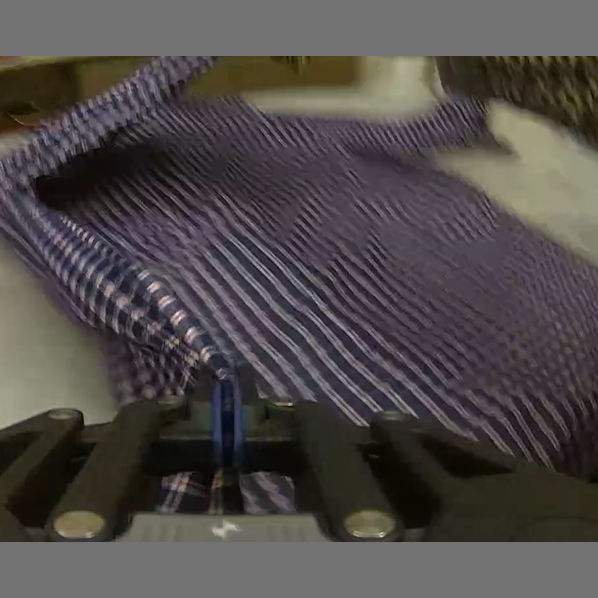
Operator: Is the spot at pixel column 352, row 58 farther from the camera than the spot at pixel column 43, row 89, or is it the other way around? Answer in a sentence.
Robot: Comparing the spot at pixel column 43, row 89 and the spot at pixel column 352, row 58, the more distant object is the spot at pixel column 352, row 58.
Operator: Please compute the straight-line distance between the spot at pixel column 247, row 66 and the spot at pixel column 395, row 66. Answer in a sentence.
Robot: The straight-line distance between the spot at pixel column 247, row 66 and the spot at pixel column 395, row 66 is 2.5 ft.
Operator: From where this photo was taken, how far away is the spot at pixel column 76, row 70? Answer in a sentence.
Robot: The camera sees the spot at pixel column 76, row 70 at a depth of 4.9 ft.
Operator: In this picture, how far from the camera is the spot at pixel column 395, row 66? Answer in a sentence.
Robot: Seen from the camera, the spot at pixel column 395, row 66 lies at a depth of 6.8 ft.
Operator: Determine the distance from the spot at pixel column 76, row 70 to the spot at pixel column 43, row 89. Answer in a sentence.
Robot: The distance separating the spot at pixel column 76, row 70 and the spot at pixel column 43, row 89 is roughly 0.7 ft.
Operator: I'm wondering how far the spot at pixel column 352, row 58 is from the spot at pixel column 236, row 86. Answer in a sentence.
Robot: As the crow flies, the spot at pixel column 236, row 86 to the spot at pixel column 352, row 58 is 1.9 ft.
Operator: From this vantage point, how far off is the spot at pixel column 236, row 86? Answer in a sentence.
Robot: In camera coordinates, the spot at pixel column 236, row 86 has a depth of 5.8 ft.
